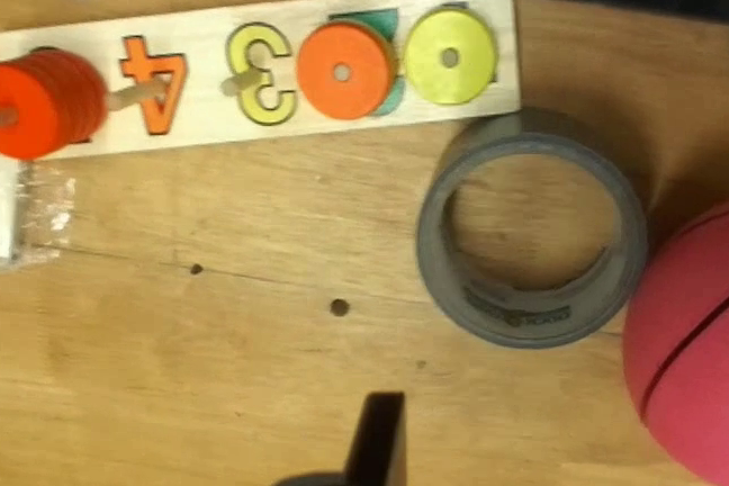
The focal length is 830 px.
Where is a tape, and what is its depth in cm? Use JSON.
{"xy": [521, 318], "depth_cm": 35.6}
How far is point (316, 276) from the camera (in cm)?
39.1
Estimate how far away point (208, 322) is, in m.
0.41
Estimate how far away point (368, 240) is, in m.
0.38
